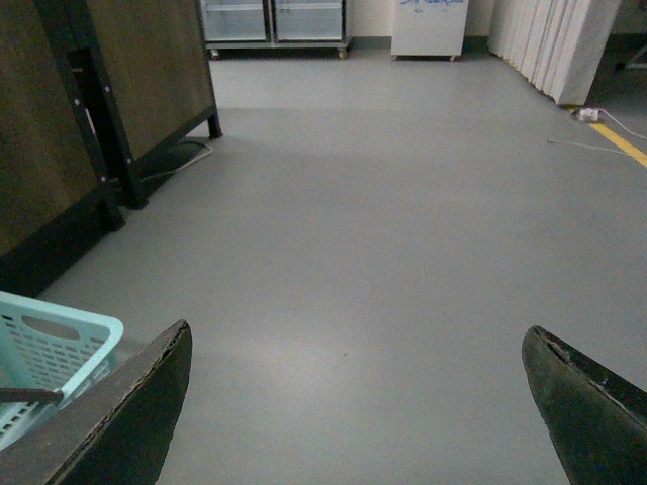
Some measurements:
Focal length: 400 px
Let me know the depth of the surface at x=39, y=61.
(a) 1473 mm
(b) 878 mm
(b)
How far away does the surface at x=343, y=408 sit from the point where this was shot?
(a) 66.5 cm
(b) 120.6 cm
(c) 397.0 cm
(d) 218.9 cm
(a)
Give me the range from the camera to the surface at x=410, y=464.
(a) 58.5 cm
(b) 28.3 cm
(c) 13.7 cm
(a)
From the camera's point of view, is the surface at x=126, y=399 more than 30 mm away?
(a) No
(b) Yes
(b)
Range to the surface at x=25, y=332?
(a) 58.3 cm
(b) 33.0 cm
(a)
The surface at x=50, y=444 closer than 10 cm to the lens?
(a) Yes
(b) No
(a)
